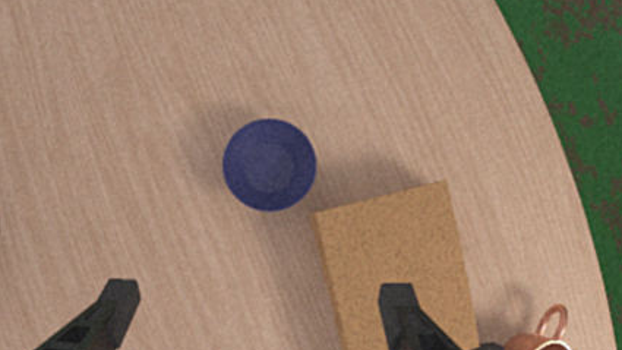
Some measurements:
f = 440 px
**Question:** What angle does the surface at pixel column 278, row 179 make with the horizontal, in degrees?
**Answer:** approx. 1°

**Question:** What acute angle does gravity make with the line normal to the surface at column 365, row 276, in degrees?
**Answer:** approx. 0°

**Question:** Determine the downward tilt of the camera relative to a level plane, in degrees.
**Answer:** approx. 80°

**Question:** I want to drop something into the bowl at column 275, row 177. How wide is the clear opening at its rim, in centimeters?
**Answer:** approx. 9 centimetres

